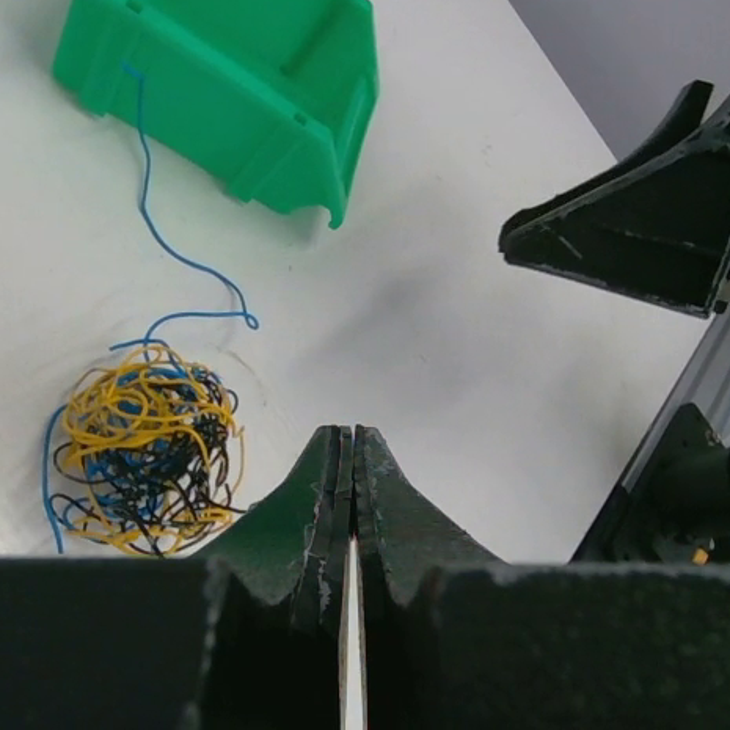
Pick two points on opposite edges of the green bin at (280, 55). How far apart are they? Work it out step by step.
Physical span ≈ 18.2 cm
Edges: (65, 28), (371, 112)
Span in pixels = √((371 - 65)² + (112 - 28)²) = 317 px
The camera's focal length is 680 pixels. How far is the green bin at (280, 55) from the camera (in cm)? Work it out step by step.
Depth = focal length × physical span / span in pixels = 680 × 18.2 / 317 = 39.0 cm
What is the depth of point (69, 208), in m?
0.337
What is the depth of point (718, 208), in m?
0.258
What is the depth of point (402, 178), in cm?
48.5
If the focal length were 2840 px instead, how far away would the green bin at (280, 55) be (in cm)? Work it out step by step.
Depth = focal length × physical span / span in pixels = 2840 × 18.2 / 317 = 163.1 cm
